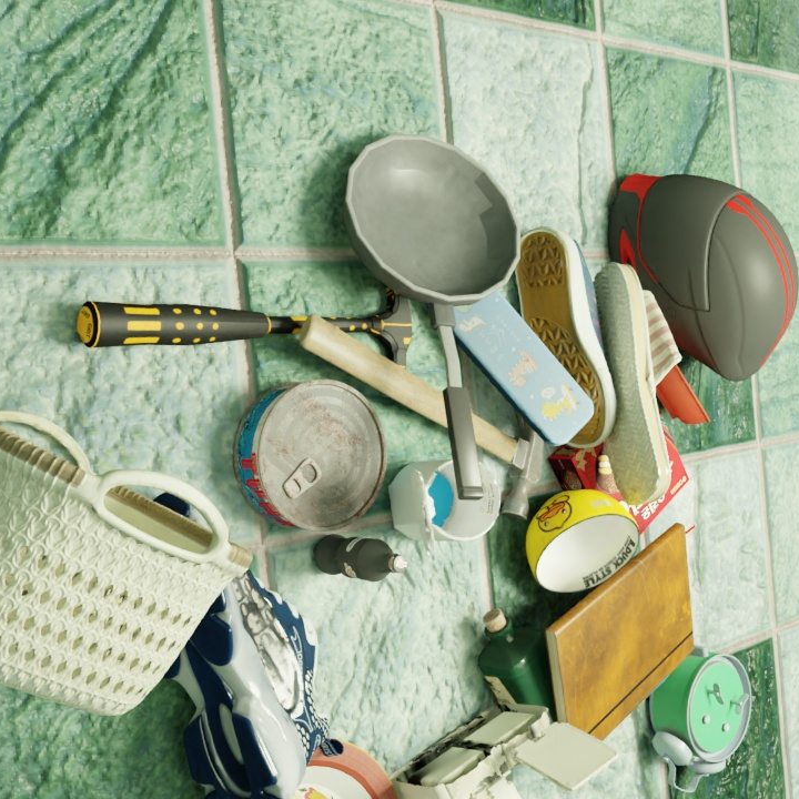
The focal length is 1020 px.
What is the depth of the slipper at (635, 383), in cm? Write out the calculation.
Opposite edges: (608, 263), (644, 504)
Actual size across the line of sight ≈ 25.7 cm
Apparent size = √((644 - 608)² + (504 - 263)²) = 244 px
Depth = focal length · actual size / apparent size = 1020 · 25.7 / 244 = 107.4 cm
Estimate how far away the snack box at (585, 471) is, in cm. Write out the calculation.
Opposite edges: (556, 477), (689, 478)
Actual size across the line of sight ≈ 14.9 cm
Apparent size = √((689 - 556)² + (478 - 477)²) = 133 px
Depth = focal length · actual size / apparent size = 1020 · 14.9 / 133 = 114.3 cm
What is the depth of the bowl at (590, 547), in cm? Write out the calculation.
Opposite edges: (525, 540), (639, 540)
Actual size across the line of sight ≈ 11.9 cm
Apparent size = 639 - 525 = 114 px
Depth = focal length · actual size / apparent size = 1020 · 11.9 / 114 = 106.5 cm
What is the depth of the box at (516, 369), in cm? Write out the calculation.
Opposite edges: (456, 307), (569, 441)
Actual size across the line of sight ≈ 17.2 cm
Apparent size = √((569 - 456)² + (441 - 307)²) = 175 px
Depth = focal length · actual size / apparent size = 1020 · 17.2 / 175 = 100.3 cm
